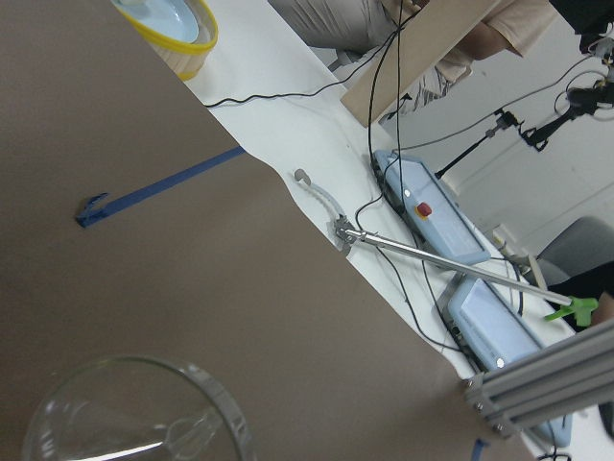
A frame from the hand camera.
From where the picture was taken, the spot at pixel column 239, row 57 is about 871 mm away.
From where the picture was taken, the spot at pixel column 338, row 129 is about 964 mm away.
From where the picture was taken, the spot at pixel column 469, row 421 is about 475 mm away.
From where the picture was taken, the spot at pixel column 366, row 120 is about 1052 mm away.
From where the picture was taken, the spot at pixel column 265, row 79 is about 888 mm away.
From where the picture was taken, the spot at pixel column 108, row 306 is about 301 mm away.
